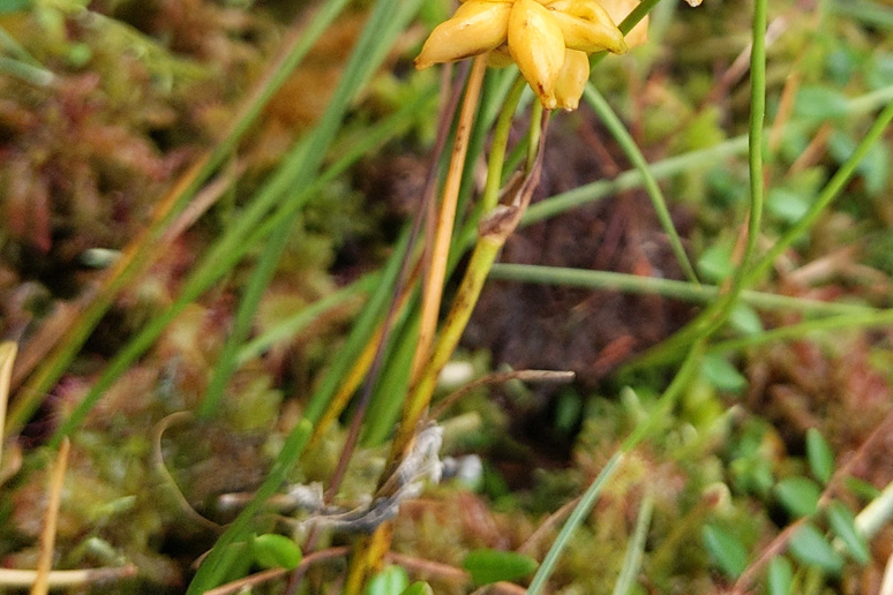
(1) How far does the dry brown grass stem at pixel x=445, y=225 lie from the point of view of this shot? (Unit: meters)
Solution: 0.10
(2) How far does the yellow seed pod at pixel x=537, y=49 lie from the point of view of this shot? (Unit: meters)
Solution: 0.08
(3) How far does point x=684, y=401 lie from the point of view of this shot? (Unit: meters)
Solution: 0.13
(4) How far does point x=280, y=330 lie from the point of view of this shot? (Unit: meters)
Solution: 0.12
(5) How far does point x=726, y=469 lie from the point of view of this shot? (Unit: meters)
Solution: 0.13
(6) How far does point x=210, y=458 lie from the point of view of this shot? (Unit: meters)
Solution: 0.11
